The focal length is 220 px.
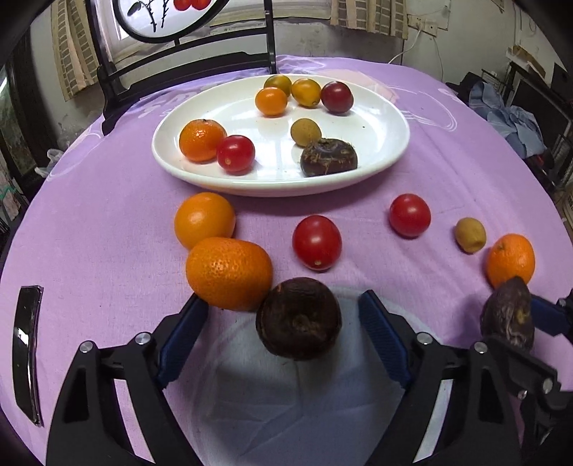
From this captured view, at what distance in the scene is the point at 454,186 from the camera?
0.166 meters

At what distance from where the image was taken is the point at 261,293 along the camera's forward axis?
103mm

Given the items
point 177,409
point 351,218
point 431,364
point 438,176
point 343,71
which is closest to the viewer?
point 431,364

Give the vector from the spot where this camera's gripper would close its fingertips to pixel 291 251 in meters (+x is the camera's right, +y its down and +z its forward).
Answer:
(0.005, -0.026, 0.007)

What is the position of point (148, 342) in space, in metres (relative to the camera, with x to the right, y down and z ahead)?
(-0.051, 0.040, 0.065)

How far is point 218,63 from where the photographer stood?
303 millimetres

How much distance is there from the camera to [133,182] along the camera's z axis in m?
0.186

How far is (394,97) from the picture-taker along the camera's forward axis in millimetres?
262

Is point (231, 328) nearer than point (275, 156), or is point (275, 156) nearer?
point (231, 328)

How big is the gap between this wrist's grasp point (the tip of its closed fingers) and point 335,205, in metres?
0.073

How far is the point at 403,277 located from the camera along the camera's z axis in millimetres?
123

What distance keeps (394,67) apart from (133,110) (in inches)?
24.44

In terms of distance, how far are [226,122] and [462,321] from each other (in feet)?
0.960

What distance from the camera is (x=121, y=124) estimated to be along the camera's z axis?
11.58 inches

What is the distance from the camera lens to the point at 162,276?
0.130m

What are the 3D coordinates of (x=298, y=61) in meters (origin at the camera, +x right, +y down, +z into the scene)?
(0.035, -0.393, 0.379)

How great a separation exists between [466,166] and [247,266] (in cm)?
26.0

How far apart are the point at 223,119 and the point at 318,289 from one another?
22.6cm

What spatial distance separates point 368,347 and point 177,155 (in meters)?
0.210

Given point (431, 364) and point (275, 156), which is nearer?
point (431, 364)

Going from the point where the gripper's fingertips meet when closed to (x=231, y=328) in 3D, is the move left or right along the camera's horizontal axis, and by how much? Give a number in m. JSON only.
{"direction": "left", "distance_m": 0.028}

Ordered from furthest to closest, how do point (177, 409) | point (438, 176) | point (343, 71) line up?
point (343, 71)
point (438, 176)
point (177, 409)

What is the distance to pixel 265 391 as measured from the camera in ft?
0.303

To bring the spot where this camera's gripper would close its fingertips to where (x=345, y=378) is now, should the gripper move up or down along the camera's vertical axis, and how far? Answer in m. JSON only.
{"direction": "down", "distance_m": 0.039}

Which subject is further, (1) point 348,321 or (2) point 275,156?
(2) point 275,156

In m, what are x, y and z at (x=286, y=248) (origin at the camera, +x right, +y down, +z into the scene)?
(0.002, 0.008, 0.138)

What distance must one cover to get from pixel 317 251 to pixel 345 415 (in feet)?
0.296
